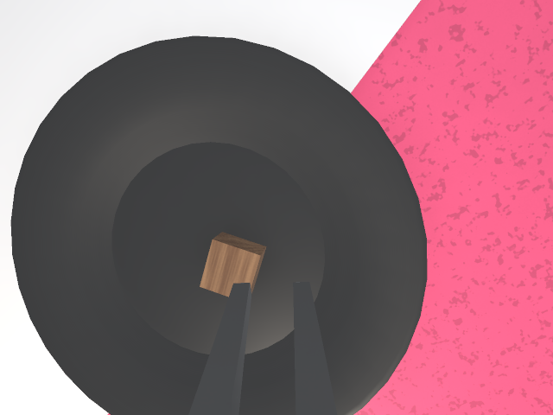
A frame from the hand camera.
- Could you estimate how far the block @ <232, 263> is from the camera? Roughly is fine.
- 16 cm.
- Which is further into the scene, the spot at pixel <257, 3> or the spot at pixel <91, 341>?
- The spot at pixel <91, 341>.
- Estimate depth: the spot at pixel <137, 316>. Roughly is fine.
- 19 cm.
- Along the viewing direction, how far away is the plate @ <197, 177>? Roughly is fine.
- 17 cm.
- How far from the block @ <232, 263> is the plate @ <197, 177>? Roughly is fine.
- 5 cm.
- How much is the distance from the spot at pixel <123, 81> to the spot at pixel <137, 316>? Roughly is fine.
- 13 cm.
